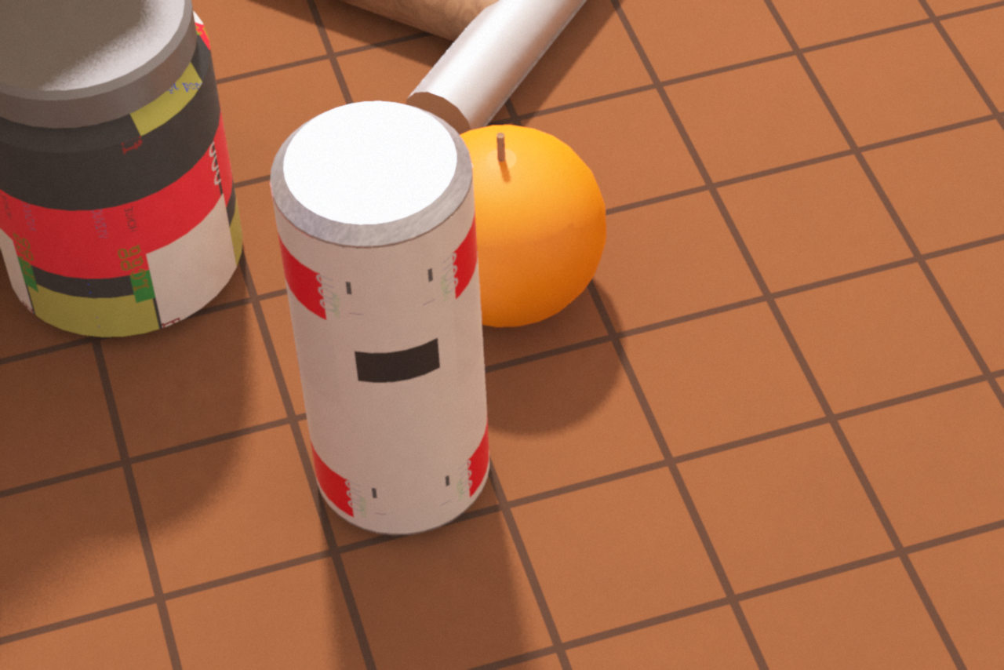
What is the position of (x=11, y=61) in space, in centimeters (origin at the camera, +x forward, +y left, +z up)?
(65.2, 14.3, 7.9)

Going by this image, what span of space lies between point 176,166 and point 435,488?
12.6cm

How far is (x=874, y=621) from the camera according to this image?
64.6cm

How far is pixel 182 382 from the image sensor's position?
71.3cm

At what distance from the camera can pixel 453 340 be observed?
612mm

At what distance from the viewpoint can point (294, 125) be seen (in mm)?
788

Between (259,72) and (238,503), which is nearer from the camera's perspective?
(238,503)

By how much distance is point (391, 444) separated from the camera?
633 millimetres

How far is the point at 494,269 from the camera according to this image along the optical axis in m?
0.683

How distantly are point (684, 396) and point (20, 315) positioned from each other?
21.8 centimetres

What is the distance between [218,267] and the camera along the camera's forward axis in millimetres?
723

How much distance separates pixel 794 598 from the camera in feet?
2.140

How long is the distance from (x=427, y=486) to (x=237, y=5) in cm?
25.6

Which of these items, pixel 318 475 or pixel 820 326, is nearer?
pixel 318 475

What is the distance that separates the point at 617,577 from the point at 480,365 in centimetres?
7.7

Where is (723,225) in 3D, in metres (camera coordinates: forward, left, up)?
(0.750, -0.074, 0.037)

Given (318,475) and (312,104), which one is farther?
(312,104)
